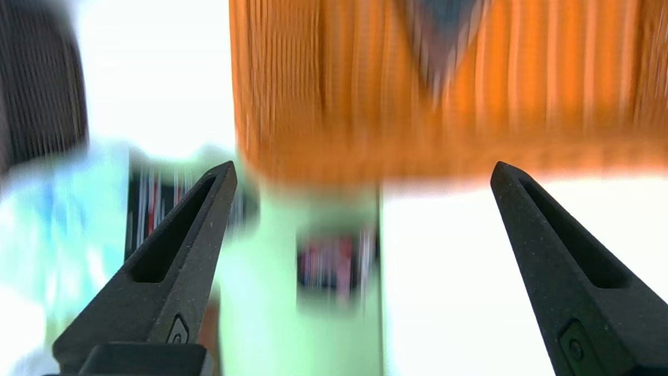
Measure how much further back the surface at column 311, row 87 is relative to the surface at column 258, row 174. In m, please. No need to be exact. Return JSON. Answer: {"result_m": 0.06}
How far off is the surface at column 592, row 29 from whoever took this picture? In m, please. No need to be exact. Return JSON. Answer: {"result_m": 0.26}
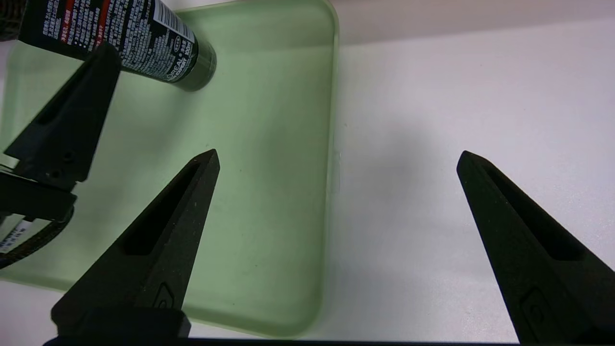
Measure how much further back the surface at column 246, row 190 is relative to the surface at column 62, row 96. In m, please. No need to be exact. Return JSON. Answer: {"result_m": 0.10}
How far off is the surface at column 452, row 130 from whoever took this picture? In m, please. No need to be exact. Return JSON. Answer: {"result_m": 0.22}
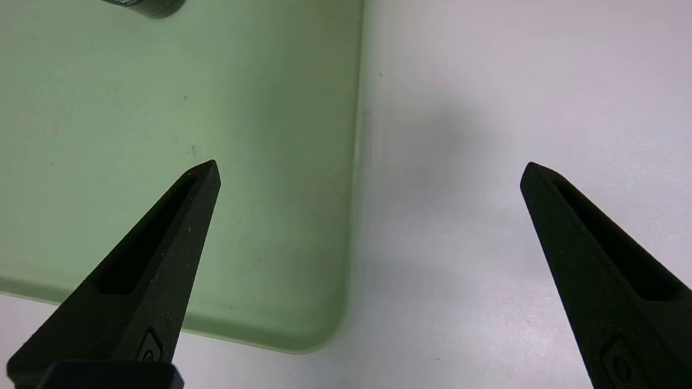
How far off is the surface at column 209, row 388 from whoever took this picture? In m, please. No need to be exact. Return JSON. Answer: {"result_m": 0.26}
